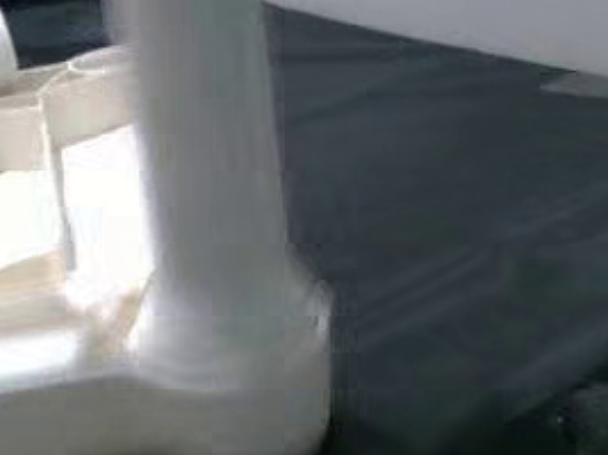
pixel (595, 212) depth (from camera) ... 38.2 cm.
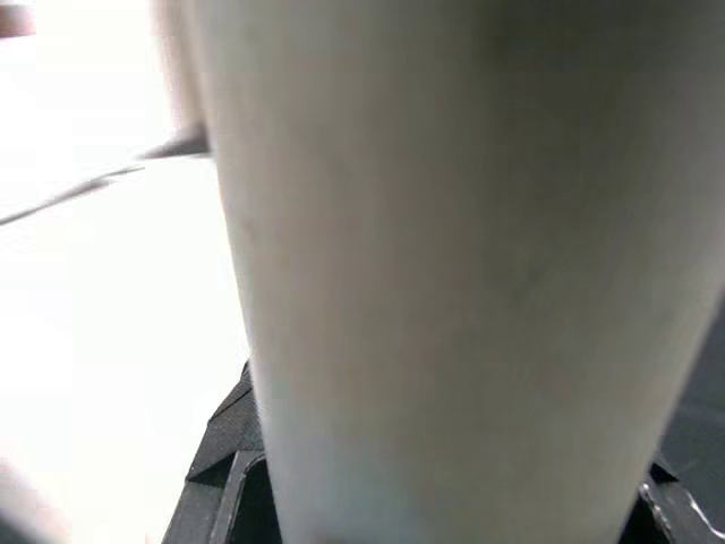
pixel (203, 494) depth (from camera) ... 6.1 cm.
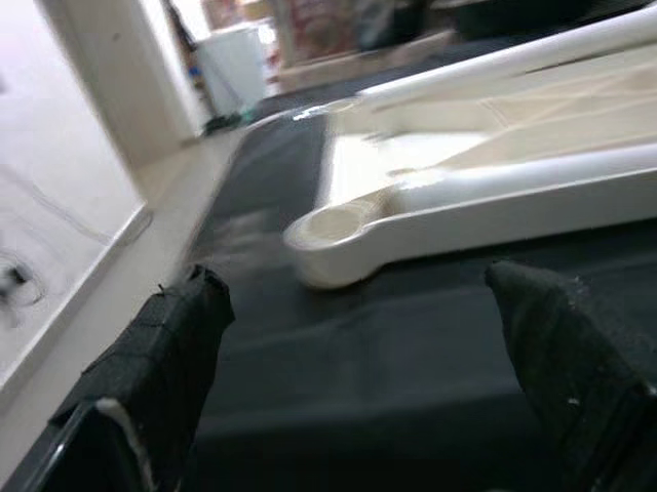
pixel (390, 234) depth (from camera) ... 26.8 cm.
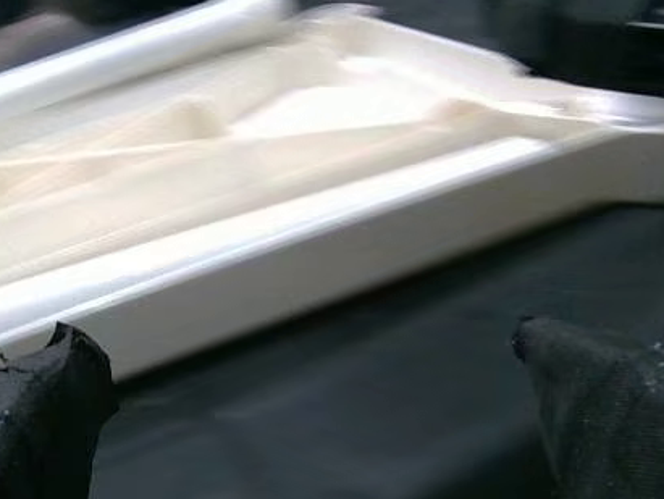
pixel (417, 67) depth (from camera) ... 44.7 cm.
